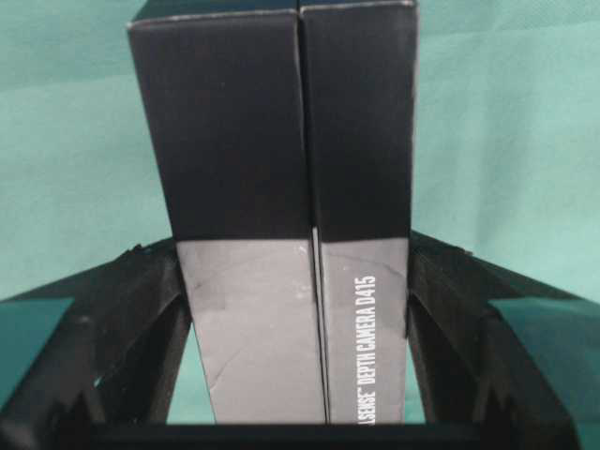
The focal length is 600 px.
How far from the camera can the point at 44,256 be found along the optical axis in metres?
0.28

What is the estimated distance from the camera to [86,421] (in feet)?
0.30

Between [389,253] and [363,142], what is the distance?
2.8cm

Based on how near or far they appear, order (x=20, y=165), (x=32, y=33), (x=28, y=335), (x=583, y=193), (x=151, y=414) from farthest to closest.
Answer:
(x=583, y=193), (x=20, y=165), (x=32, y=33), (x=151, y=414), (x=28, y=335)

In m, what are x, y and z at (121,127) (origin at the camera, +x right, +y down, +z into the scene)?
(-0.073, -0.040, 0.257)

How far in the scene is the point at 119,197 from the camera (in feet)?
0.90

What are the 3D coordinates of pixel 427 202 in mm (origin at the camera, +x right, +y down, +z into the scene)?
(67, -9, 292)

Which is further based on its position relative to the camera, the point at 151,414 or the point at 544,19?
the point at 544,19

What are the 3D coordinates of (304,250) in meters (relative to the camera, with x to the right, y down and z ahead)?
(0.003, 0.007, 0.132)

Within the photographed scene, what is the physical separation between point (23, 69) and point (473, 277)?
20.2cm

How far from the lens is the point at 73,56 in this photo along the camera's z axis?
0.24 meters

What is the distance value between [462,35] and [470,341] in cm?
18.2

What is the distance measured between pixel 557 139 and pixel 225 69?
0.723 feet

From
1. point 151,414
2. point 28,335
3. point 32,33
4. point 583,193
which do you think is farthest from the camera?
point 583,193

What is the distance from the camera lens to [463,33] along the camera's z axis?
0.824 ft

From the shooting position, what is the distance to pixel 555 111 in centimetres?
27.4

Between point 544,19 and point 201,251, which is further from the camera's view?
point 544,19

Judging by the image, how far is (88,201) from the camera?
0.896ft

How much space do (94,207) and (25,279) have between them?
55 mm

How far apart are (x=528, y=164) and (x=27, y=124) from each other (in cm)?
22.8

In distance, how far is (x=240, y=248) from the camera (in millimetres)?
132

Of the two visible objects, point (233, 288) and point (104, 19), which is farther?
point (104, 19)

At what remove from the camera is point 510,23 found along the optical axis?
0.25 meters
